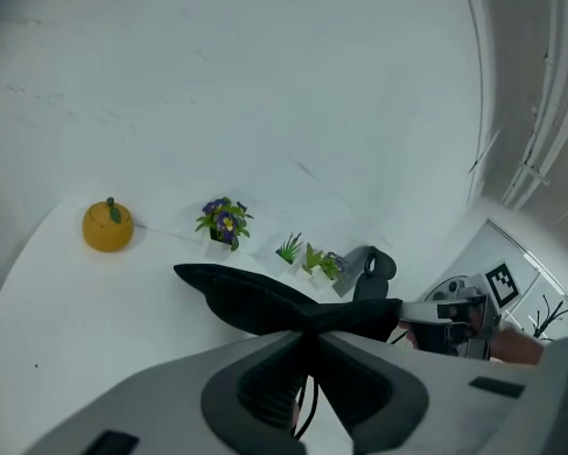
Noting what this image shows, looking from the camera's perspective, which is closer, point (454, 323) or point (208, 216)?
point (454, 323)

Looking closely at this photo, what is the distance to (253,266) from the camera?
521mm

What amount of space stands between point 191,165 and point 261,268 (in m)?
0.343

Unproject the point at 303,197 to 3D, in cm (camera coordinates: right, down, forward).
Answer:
(5.7, -8.8, 51.6)

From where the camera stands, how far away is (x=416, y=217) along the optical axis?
0.965 metres

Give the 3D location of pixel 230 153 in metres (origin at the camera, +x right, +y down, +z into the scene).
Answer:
(-0.116, -0.159, 0.367)

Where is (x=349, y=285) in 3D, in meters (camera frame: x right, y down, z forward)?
(0.395, 0.352, 0.988)

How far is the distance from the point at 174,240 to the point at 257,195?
23.2 centimetres

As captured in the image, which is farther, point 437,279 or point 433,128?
point 437,279

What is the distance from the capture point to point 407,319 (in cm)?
17.7

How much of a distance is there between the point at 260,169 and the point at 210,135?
13.4 centimetres

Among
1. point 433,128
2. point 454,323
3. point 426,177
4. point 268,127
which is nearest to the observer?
point 454,323

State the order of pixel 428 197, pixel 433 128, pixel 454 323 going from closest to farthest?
pixel 454 323 < pixel 433 128 < pixel 428 197

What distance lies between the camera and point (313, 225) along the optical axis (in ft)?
1.977

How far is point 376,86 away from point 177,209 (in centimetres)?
59.9

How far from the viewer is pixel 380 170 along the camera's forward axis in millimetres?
583

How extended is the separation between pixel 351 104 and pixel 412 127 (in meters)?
0.326

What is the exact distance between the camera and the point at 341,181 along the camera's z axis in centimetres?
53.8

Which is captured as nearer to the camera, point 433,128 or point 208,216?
point 208,216

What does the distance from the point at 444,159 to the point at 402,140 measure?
511mm

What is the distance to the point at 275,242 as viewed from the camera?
572mm

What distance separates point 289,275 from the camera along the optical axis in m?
0.594

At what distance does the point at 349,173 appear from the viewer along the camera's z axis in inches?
20.98
